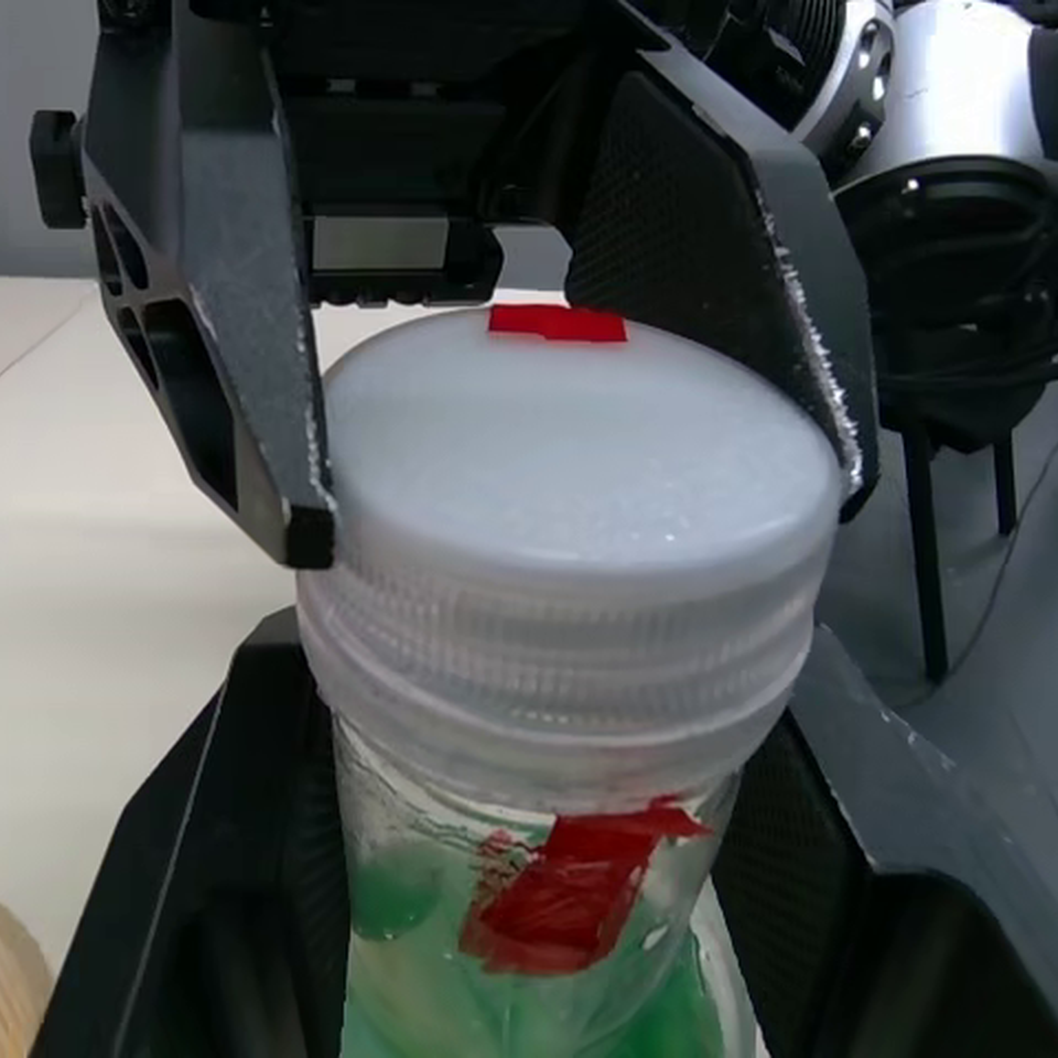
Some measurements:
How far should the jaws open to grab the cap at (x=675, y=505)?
approx. 3.2 cm
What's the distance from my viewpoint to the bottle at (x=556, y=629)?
approx. 4.9 cm
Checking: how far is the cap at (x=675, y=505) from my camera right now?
approx. 5.3 cm
